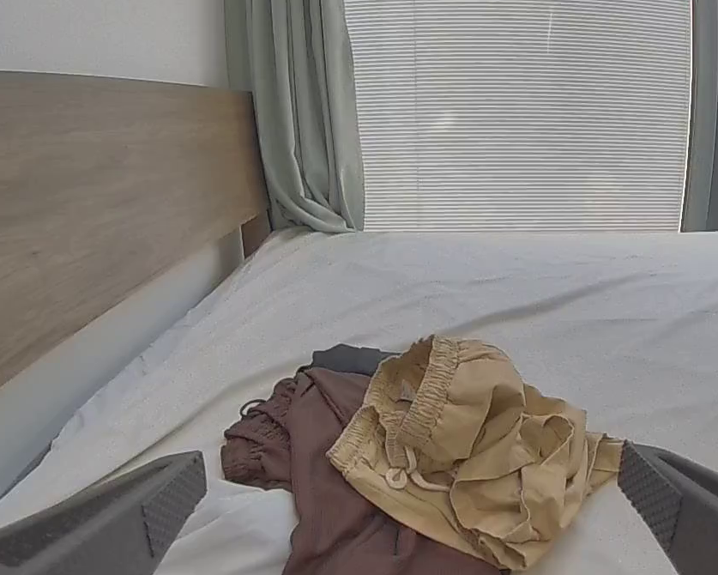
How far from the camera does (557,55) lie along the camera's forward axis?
1344 millimetres

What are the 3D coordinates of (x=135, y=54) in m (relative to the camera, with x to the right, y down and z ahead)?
(-0.480, -0.473, 0.808)

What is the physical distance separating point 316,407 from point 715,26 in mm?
1761

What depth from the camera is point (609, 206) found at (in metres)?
1.507

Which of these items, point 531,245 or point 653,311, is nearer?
point 653,311

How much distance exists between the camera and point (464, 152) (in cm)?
151.5

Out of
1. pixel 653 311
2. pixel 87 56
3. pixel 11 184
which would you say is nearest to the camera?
pixel 11 184

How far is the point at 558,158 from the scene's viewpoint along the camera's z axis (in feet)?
4.839

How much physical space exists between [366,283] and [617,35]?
1.291 meters

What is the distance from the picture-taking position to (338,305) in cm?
93.9

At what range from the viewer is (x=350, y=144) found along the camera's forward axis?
1417mm

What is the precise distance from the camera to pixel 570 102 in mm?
1398

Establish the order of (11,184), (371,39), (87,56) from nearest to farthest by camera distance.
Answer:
(11,184)
(87,56)
(371,39)

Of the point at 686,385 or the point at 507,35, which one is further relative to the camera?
the point at 507,35

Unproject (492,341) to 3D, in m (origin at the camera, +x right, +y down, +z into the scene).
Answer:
(0.234, 0.097, 0.764)

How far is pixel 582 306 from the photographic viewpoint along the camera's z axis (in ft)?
2.816

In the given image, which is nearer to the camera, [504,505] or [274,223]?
[504,505]

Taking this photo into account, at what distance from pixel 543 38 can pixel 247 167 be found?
1116mm

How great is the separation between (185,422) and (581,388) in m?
0.568

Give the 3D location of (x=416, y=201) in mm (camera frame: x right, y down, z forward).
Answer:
(209, -315, 1597)

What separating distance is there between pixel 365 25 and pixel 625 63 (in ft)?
3.180

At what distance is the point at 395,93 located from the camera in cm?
147.0

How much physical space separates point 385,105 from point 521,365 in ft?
3.691
